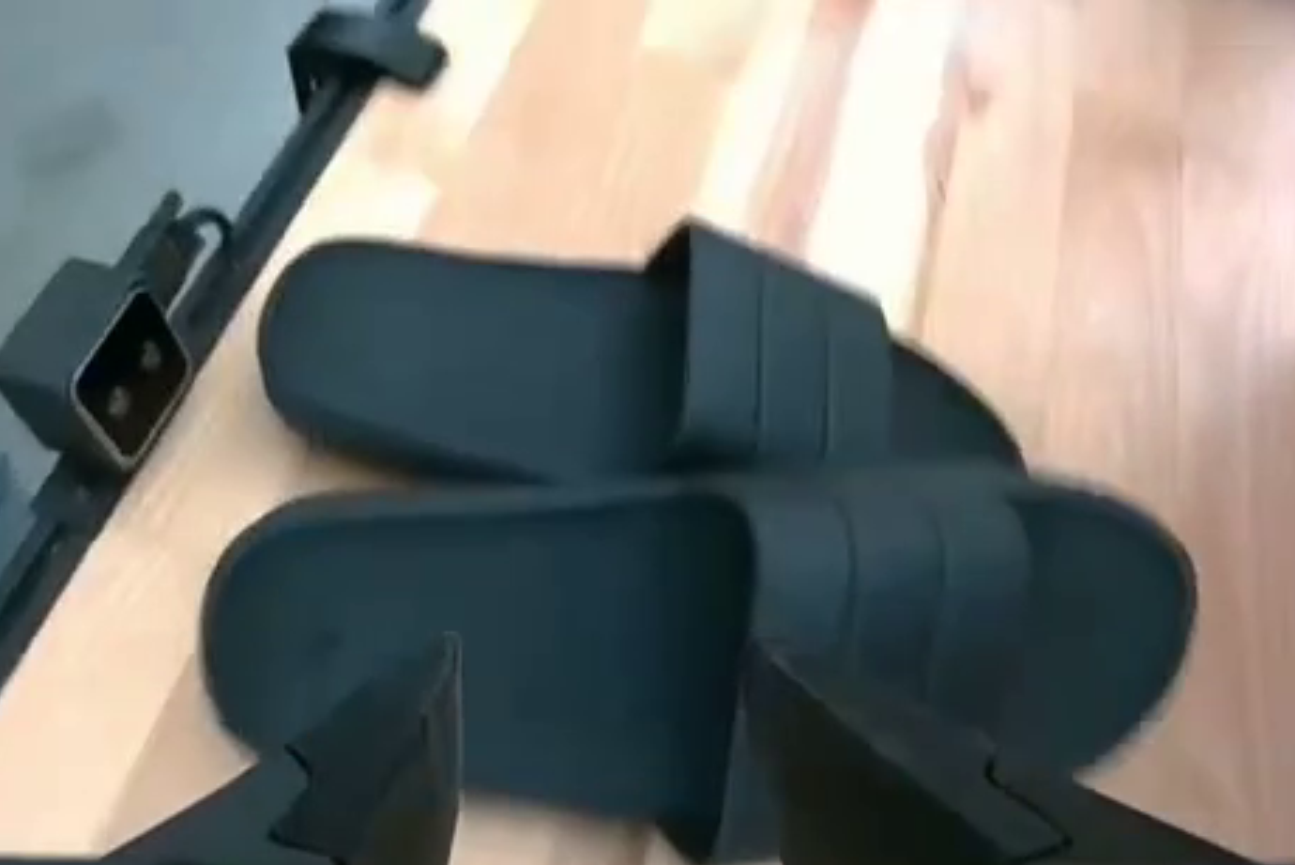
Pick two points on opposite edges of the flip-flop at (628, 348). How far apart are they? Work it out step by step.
Real span ≈ 19.1 cm
Endpoints: (260, 361), (896, 340)
Span in pixels = sqrt((896 - 260)^2 + (361 - 340)^2) = 636 px
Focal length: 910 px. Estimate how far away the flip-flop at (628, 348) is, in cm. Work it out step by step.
Distance = focal length * real span / span in pixels = 910 * 19.1 / 636 = 27.3 cm
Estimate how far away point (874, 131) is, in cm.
37.3
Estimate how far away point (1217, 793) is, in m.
0.262
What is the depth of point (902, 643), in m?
0.187
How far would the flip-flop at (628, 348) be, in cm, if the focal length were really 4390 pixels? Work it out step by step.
Distance = focal length * real span / span in pixels = 4390 * 19.1 / 636 = 131.8 cm
